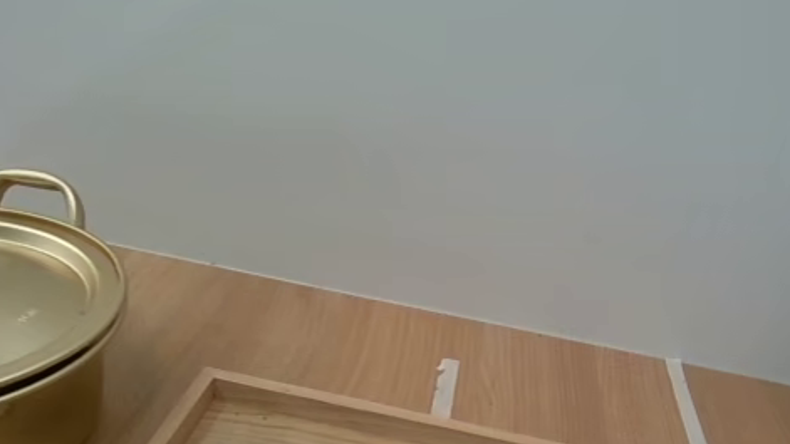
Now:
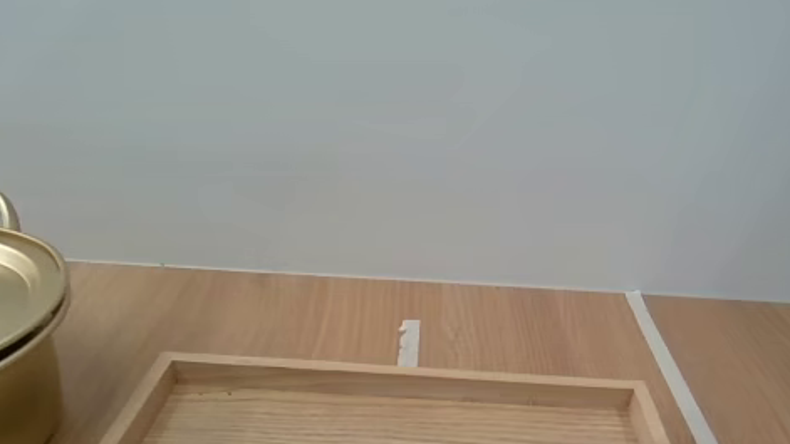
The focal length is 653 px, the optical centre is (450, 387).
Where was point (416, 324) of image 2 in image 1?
[455, 365]
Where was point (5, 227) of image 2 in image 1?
[71, 222]
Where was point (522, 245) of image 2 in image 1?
[570, 299]
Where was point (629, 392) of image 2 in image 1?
out of view
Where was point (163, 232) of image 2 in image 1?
[218, 233]
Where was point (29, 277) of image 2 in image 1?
[88, 280]
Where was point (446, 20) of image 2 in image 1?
[532, 73]
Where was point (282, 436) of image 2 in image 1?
out of view
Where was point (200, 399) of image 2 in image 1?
[235, 420]
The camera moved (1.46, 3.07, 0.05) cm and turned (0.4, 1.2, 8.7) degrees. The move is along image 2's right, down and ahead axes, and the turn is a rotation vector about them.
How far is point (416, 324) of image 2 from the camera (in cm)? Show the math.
Same point in image 1: (455, 365)
Lens distortion: small
Corrected for the turn = (455, 365) rotated by (-0.4, -1.2, -8.7) degrees = (438, 370)
Parallax in y = 370 - 324 = 46 px
Pixels from centre = 370 - 387 = -17 px
Depth = (focal length · move down - pixels from centre · move ahead) / parallax = (653 · 3.07 - (-17) · 0.05) / 46 = (2004.71 - (-0.85)) / 46 = 2005.56 / 46 = 43.6 cm
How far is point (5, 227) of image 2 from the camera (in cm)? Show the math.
Same point in image 1: (71, 222)
Lens distortion: small
Corrected for the turn = (71, 222) rotated by (-0.4, -1.2, -8.7) degrees = (32, 286)
Parallax in y = 286 - 227 = 59 px
Pixels from centre = 286 - 387 = -101 px
Depth = (focal length · move down - pixels from centre · move ahead) / parallax = (653 · 3.07 - (-101) · 0.05) / 59 = (2004.71 - (-5.05)) / 59 = 2009.76 / 59 = 34.1 cm
